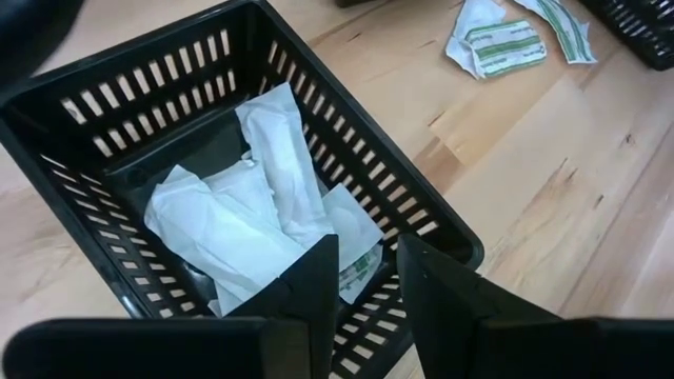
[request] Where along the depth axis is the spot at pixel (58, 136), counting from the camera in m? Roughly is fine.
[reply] 0.13m
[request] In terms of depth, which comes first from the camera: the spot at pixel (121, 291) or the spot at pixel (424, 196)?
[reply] the spot at pixel (121, 291)
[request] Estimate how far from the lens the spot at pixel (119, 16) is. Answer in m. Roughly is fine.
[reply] 0.19m
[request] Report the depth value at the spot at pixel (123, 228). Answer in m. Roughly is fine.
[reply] 0.14m
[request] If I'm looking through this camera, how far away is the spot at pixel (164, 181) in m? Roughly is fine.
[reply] 0.15m
